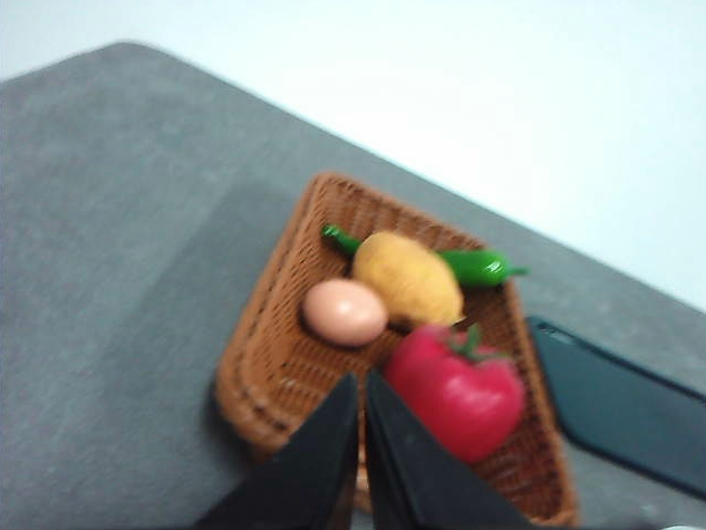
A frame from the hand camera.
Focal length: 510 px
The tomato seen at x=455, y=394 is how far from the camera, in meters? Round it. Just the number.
0.27

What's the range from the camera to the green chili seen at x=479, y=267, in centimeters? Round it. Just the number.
42

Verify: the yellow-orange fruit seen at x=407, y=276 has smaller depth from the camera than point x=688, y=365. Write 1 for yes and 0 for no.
1

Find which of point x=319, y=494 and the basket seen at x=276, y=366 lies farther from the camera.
basket seen at x=276, y=366

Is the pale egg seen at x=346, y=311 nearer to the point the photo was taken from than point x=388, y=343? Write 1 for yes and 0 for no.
1

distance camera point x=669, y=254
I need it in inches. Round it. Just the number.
32

